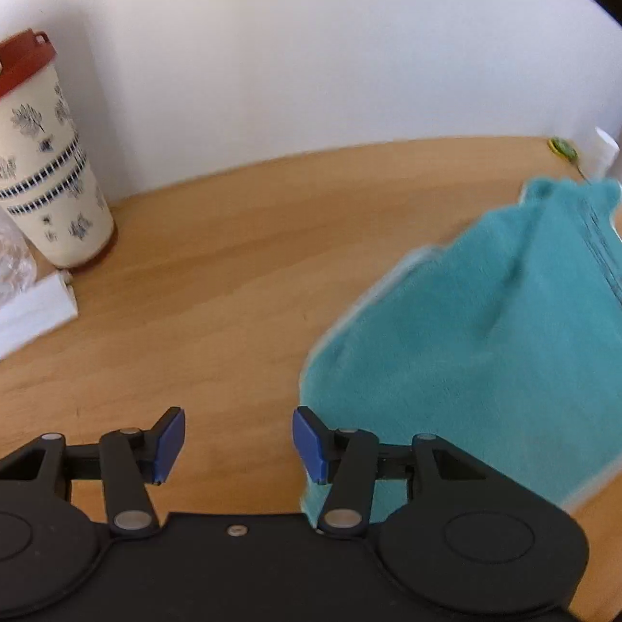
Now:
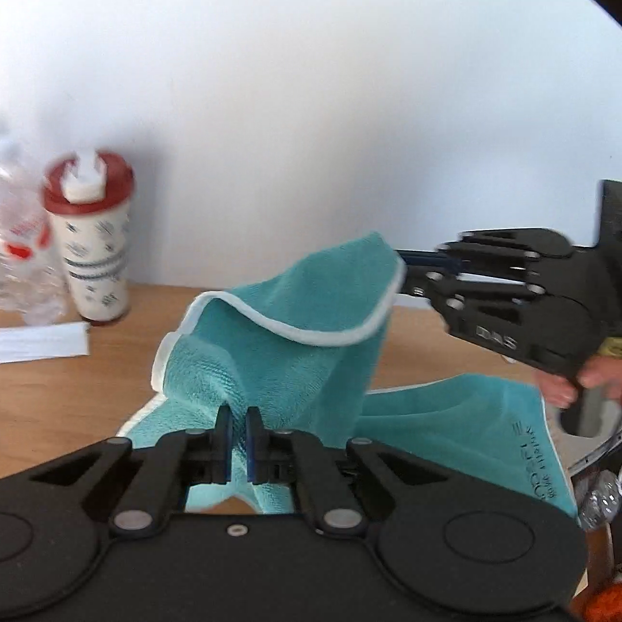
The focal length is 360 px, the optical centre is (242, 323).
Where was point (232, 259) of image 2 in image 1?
[241, 116]
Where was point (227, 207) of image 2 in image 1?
[207, 43]
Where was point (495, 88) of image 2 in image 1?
out of view
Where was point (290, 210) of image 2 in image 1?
[298, 23]
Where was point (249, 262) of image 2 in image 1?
[266, 113]
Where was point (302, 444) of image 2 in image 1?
on the gripper
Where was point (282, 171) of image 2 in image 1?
out of view
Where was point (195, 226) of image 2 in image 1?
[172, 86]
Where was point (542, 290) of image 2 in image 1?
out of view
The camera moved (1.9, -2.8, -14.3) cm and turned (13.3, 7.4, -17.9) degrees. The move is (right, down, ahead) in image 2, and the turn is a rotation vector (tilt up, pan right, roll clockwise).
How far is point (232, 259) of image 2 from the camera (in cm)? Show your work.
In image 1: (241, 116)
Lens distortion: too large to triangulate
Depth by eye ≈ 44.9 cm
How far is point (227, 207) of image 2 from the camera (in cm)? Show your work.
In image 1: (207, 43)
Lens distortion: too large to triangulate
Depth by eye ≈ 39.1 cm
